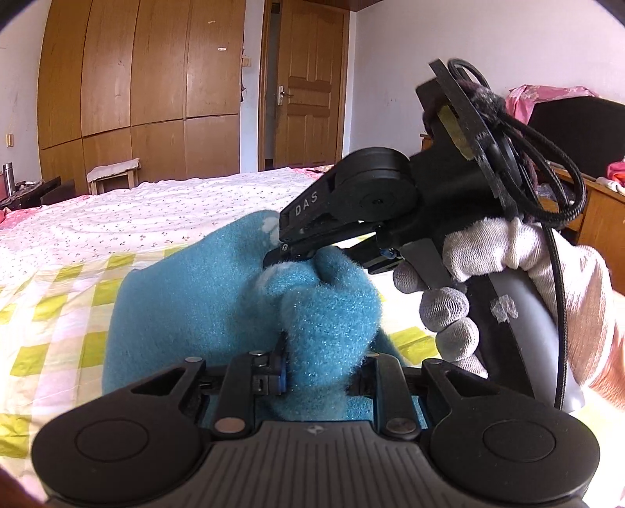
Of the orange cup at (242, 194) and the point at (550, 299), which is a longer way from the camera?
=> I can't find the orange cup in this picture.
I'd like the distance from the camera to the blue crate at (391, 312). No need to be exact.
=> I don't see a blue crate.
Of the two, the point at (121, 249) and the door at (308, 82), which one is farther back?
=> Of the point at (121, 249) and the door at (308, 82), the one with the larger depth is the door at (308, 82).
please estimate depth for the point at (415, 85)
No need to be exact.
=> Judging by eye, the point at (415, 85) is 75 inches from the camera.
